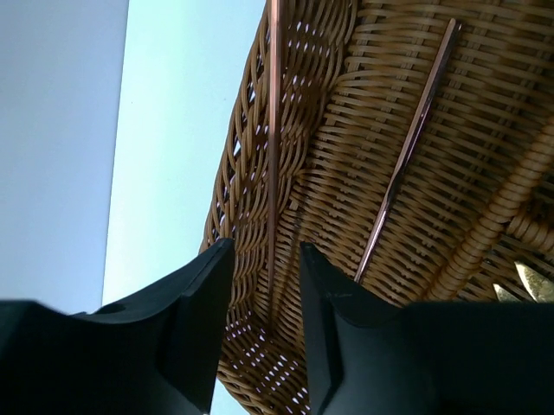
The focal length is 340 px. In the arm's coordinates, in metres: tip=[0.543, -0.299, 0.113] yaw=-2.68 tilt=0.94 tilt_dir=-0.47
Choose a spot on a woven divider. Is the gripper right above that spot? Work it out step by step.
Woven divider: pixel (472, 207)
Where the gripper would land: (349, 220)
Offset right in the picture ≈ 0.066 m
Offset up in the picture ≈ 0.015 m
Picture right, in the arm's axes = (cos(yaw), sin(yaw)) = (cos(-2.68), sin(-2.68)) = (-0.895, -0.445)
Picture up, in the arm's axes = (-sin(yaw), cos(yaw)) = (0.445, -0.895)
Move = offset right * picture right + offset up * picture up = 0.066 * (-0.895, -0.445) + 0.015 * (0.445, -0.895) = (-0.052, -0.043) m
New position = tip + move = (0.543, -0.299) + (-0.052, -0.043) = (0.491, -0.342) m
Length of the move = sqrt((-0.052)^2 + (-0.043)^2) = 0.067 m
Lined up (within 0.02 m)? 0.067 >= 0.02, so no
